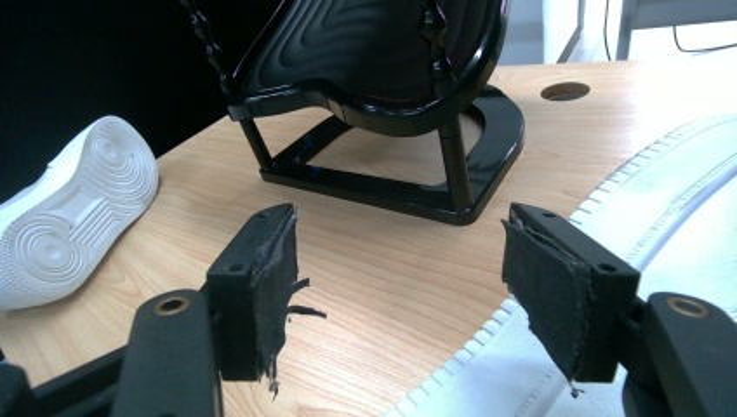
distant one of the spot at x=701, y=270, the spot at x=424, y=228 - The spot at x=424, y=228.
the spot at x=584, y=185 depth estimate - 29.6 cm.
the spot at x=374, y=282-the spot at x=160, y=21 closer to camera - The spot at x=374, y=282.
the spot at x=543, y=124 distance from lens - 37.9 cm.
d(the spot at x=543, y=124, the spot at x=160, y=21) - 74.9 cm.
the spot at x=543, y=158 depth - 33.7 cm.
